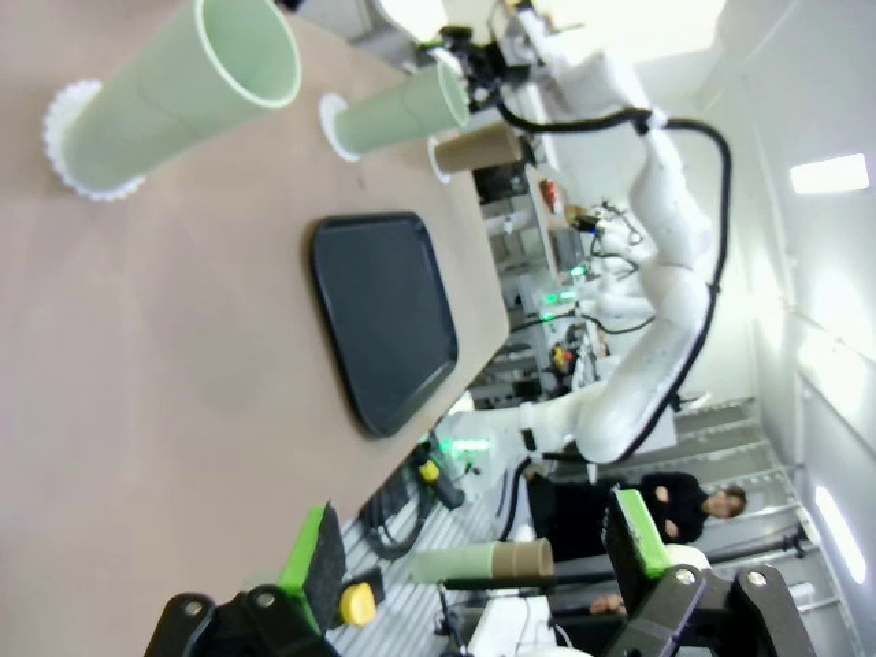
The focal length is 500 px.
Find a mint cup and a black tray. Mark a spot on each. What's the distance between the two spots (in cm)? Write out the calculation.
Mint cup: at (211, 71), depth: about 20.1 cm
Black tray: at (375, 267), depth: about 63.9 cm
Gap in the image plane: about 4.9 cm
Depth gap = 63.9 - 20.1 = 43.8 cm
Total distance = sqrt(gap in the image plane^2 + depth gap^2) = sqrt(4.9^2 + 43.8^2) = 44.1 cm
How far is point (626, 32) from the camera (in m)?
3.352
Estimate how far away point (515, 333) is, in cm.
256.3
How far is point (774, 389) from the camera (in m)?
3.875
